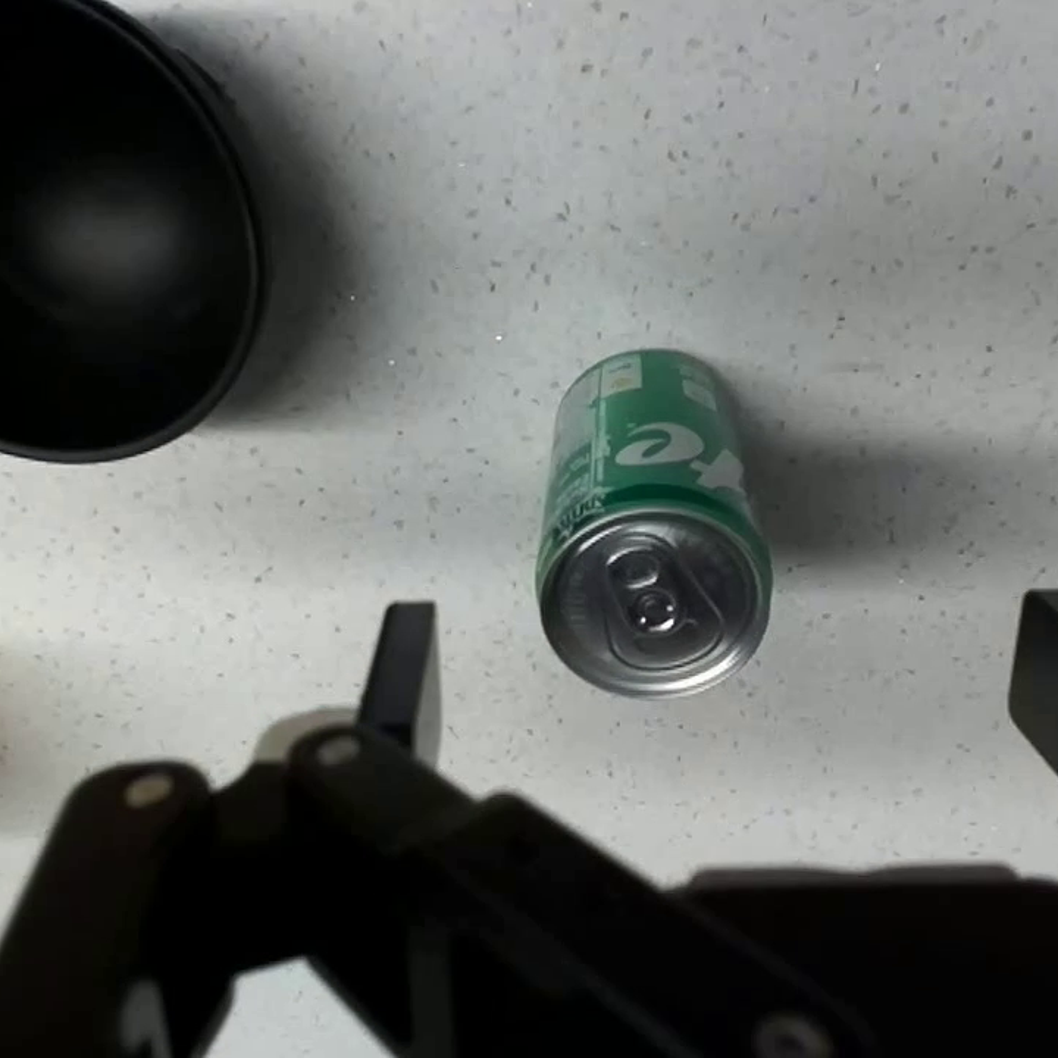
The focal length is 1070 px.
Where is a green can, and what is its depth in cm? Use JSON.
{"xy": [656, 553], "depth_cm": 24.5}
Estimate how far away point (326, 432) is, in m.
0.351
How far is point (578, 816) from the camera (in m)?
0.423
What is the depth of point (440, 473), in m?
0.355
